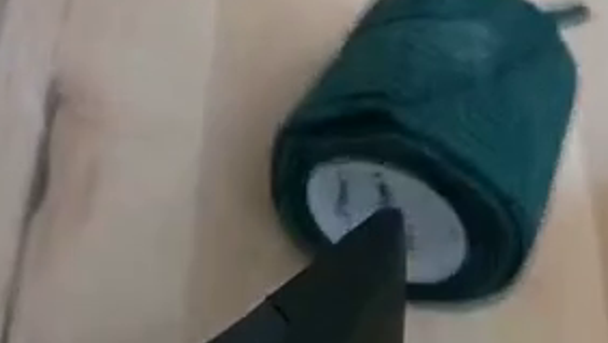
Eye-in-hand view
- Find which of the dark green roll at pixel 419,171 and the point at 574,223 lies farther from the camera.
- The point at 574,223
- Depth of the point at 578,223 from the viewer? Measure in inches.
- 8.1in
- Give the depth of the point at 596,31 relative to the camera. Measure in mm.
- 253mm
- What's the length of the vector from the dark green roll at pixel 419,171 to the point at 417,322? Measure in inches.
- 2.1in
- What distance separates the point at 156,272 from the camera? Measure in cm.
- 12.8cm
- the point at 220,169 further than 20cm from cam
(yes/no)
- No
